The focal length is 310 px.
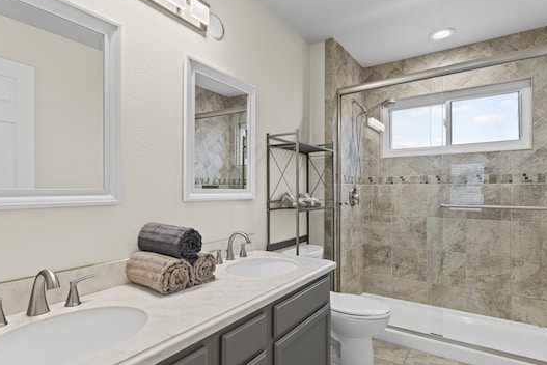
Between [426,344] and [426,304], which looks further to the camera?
[426,304]

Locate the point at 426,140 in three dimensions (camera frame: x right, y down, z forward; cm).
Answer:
(135, -37, 278)

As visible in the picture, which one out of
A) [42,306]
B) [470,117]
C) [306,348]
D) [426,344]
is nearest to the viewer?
[42,306]

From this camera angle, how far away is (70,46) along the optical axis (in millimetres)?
1206

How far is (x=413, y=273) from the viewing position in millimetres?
2924

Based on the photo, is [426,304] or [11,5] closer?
[11,5]

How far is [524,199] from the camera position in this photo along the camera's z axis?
99.9 inches

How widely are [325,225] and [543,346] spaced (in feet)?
5.80

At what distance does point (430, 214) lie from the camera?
281 centimetres

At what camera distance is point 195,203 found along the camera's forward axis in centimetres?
168

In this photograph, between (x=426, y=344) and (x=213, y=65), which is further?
(x=426, y=344)

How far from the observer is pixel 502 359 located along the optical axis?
2.06 metres

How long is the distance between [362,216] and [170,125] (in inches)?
85.9

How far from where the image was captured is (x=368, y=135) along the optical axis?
2.93 metres

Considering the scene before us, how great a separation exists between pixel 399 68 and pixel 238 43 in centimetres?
194

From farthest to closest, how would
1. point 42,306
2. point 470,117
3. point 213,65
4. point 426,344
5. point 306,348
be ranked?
point 470,117 → point 426,344 → point 213,65 → point 306,348 → point 42,306

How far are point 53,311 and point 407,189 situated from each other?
111 inches

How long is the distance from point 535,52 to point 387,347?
7.55 ft

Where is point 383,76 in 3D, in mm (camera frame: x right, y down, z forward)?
(1152, -1112, 3306)

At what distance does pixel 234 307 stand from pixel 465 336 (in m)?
2.21

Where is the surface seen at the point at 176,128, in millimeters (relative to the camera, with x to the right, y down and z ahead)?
(-492, -276, 1584)

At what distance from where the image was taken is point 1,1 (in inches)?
40.6

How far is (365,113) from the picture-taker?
286cm
